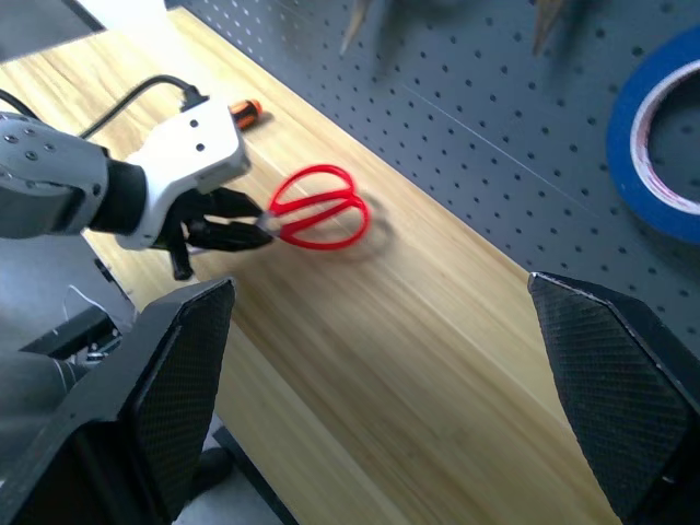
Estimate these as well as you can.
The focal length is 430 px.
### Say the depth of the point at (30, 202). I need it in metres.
That's 0.226 m.

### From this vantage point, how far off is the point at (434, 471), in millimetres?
313 mm, roughly.

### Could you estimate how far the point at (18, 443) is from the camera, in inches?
About 13.5 in from the camera.

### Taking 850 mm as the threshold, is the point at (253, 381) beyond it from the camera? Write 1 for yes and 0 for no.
0

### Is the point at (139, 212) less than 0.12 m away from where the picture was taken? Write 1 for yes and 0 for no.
0

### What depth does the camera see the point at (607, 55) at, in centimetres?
It's roughly 26.3 cm from the lens.

